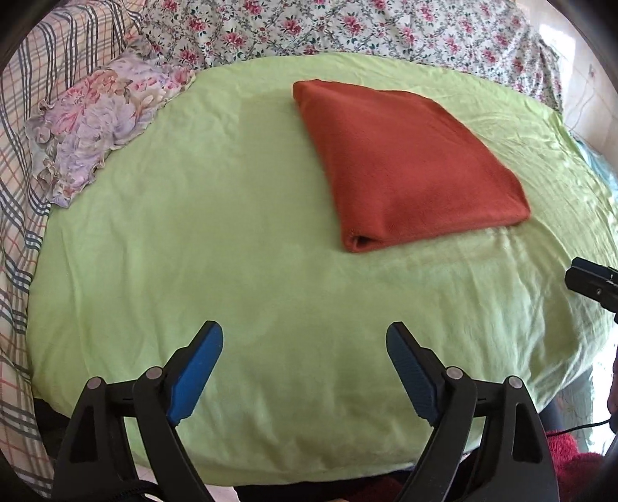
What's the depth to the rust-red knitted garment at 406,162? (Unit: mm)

Approximately 198 mm

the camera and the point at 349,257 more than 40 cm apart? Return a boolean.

False

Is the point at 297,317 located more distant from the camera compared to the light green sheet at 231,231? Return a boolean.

False

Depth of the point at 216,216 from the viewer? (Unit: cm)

Approximately 22.4 cm

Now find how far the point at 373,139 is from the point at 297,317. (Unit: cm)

Approximately 18.3 cm

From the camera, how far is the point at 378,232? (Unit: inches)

Approximately 7.0 in

